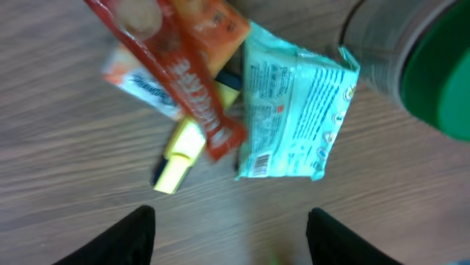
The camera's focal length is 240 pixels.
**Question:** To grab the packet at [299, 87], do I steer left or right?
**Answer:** right

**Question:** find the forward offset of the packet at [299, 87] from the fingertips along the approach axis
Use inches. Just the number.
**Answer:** 2.9

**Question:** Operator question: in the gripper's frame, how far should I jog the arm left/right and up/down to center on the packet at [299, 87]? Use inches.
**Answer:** right by 1.6, up by 1.4

